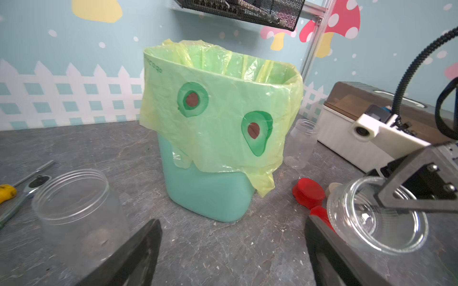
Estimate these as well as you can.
Is the jar located at <301, 139> on the gripper's right or left side?
Right.

aligned with the green bag located at <221, 102> within 2 centimetres? Yes or no?
No.

How far is the green bag located at <221, 102> beyond where the jaws currently end, along the gripper axis?
~11.1 centimetres.

